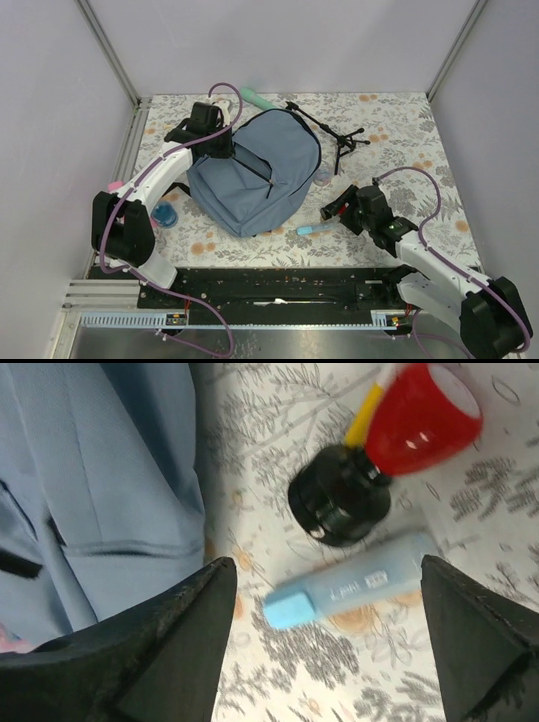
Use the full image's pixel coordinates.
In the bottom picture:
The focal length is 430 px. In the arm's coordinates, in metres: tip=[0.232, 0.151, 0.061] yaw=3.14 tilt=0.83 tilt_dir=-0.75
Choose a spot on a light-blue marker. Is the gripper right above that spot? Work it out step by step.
Light-blue marker: pixel (351, 591)
Where the gripper would land: (410, 520)
Error right in the picture ≈ -0.021 m
Error up in the picture ≈ -0.037 m
Picture right, in the arm's axes = (cos(yaw), sin(yaw)) = (cos(3.14), sin(3.14)) = (-1.000, 0.002)
Picture up, in the arm's axes = (-sin(yaw), cos(yaw)) = (-0.002, -1.000)
Move = error right × picture right + error up × picture up = -0.021 × (-1.000, 0.002) + (-0.037) × (-0.002, -1.000) = (0.021, 0.037) m
Goal = tip + move = (0.232, 0.151) + (0.021, 0.037) = (0.253, 0.188) m
Length of the move = √(0.021² + 0.037²) = 0.043 m
Lined up (within 0.02 m)? 0.043 ≥ 0.02, so no
